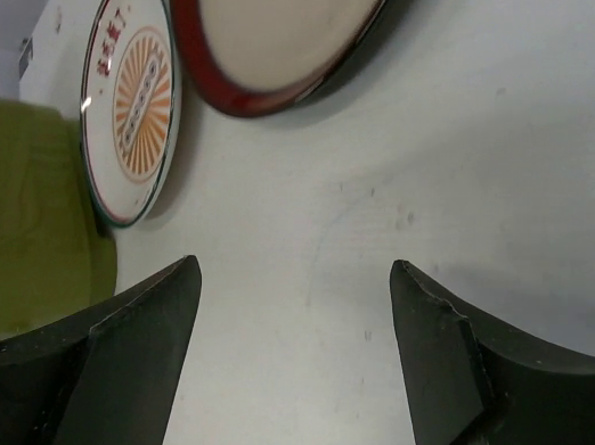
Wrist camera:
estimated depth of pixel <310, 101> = 9 inches
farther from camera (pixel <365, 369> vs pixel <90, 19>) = pixel <90, 19>
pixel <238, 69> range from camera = 10 inches
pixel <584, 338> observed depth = 5 inches
